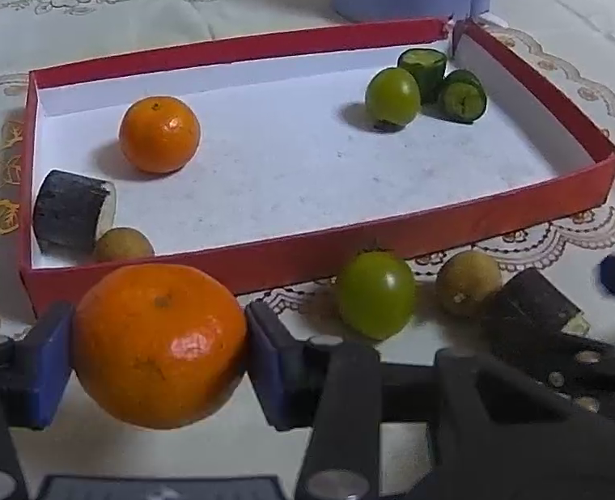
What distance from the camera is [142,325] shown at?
0.129m

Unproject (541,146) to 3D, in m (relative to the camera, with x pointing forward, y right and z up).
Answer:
(0.365, 0.154, 0.060)

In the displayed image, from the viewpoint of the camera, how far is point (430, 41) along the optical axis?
0.433 metres

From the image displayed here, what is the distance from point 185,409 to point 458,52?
38.9 centimetres

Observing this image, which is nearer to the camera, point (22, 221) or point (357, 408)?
point (357, 408)

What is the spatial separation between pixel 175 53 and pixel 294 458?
272 mm

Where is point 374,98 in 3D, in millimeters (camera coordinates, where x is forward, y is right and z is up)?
(357, 42, 90)

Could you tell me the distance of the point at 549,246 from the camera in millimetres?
303

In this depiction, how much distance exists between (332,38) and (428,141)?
10.6 cm

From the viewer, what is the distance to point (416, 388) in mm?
106

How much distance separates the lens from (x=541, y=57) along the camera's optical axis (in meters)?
0.483

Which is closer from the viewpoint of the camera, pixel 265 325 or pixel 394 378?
pixel 394 378

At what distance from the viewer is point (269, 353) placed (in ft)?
0.405

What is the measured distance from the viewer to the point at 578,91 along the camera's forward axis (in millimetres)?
433

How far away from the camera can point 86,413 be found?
21.1 centimetres

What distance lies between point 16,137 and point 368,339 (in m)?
0.249

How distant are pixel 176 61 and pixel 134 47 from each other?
96 millimetres

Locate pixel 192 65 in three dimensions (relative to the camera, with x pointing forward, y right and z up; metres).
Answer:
(0.378, -0.073, 0.121)

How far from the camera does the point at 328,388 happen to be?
0.094 meters

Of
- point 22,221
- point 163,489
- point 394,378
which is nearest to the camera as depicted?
point 163,489

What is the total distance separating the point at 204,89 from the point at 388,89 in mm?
124

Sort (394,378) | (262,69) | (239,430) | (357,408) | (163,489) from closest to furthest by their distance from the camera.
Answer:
(163,489) → (357,408) → (394,378) → (239,430) → (262,69)

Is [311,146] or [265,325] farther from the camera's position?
[311,146]
